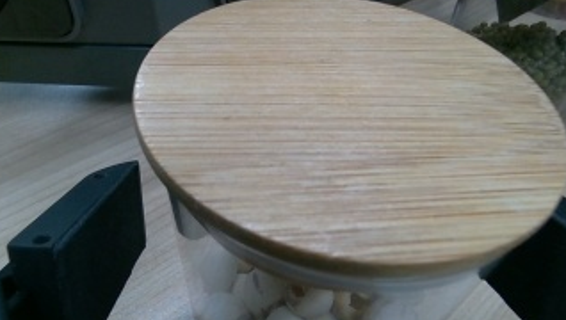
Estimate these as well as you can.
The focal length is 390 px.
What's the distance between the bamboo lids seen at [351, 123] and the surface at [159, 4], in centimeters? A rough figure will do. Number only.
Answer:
16
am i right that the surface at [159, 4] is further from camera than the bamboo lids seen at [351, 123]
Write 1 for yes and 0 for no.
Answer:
1
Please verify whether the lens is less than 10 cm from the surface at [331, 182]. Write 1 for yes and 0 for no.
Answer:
1
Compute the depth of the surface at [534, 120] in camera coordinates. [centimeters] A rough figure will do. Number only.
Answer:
8
